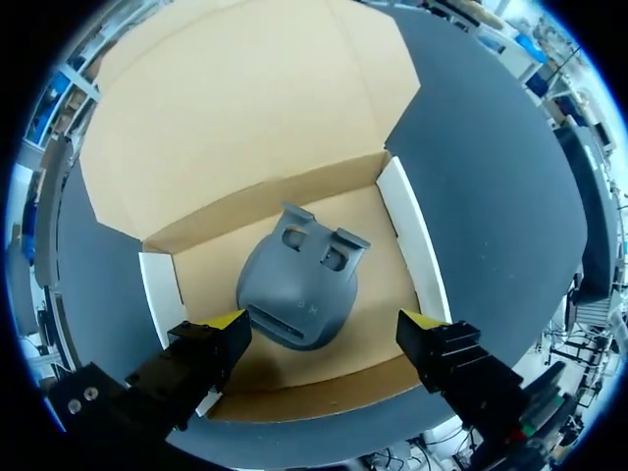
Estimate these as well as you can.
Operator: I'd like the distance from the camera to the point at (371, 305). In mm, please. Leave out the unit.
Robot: 148
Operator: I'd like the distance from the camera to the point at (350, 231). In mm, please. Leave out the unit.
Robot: 155
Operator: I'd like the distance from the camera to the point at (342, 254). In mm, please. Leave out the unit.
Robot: 139
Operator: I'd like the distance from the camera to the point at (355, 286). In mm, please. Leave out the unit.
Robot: 147
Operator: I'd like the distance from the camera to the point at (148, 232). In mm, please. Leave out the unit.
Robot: 115
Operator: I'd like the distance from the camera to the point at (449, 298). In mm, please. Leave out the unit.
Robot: 148
